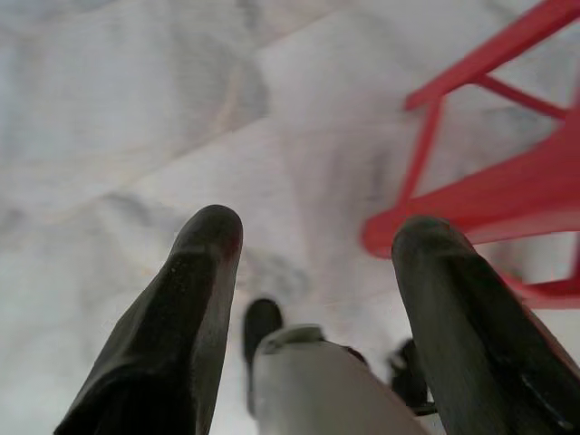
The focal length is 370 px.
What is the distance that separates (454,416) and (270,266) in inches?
22.90

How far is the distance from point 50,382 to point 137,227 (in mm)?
289

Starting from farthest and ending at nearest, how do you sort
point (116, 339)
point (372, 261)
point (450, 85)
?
point (372, 261) > point (450, 85) > point (116, 339)

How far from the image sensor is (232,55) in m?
0.69

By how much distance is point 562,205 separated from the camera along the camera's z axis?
0.969 feet

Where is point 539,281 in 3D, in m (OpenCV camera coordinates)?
(0.512, 0.131, 0.751)

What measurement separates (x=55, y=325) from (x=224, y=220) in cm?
66.6

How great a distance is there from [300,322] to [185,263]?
1.945ft

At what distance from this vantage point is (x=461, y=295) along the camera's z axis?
6.8 cm

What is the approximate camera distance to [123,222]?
25.43 inches

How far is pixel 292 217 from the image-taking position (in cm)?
66.2

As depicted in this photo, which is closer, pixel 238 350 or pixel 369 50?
pixel 238 350

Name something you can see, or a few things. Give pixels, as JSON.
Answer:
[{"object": "stool", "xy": [508, 191]}]

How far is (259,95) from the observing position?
69.1 centimetres

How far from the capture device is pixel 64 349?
2.020 feet

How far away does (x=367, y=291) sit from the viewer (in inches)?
25.84

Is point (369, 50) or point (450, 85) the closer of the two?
point (450, 85)

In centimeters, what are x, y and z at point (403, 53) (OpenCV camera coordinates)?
(25.7, -37.2, 83.3)
